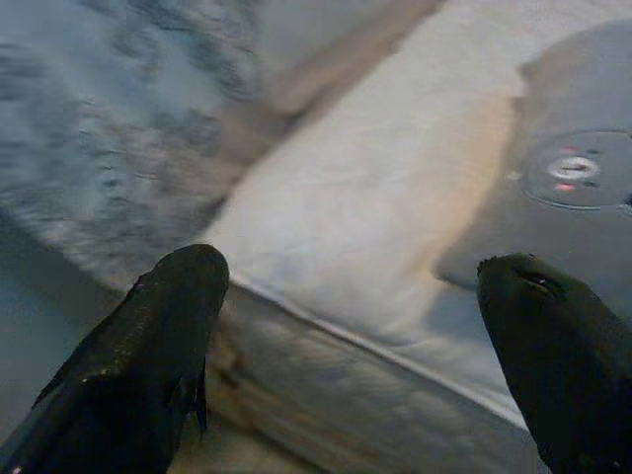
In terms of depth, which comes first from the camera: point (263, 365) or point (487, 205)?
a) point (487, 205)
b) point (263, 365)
a

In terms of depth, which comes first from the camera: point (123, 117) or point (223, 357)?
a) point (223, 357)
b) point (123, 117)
b

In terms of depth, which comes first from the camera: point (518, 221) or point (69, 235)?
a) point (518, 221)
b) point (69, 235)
a

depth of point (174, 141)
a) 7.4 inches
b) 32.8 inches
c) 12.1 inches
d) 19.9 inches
d

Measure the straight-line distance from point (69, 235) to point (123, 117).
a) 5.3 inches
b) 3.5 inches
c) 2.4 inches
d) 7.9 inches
a

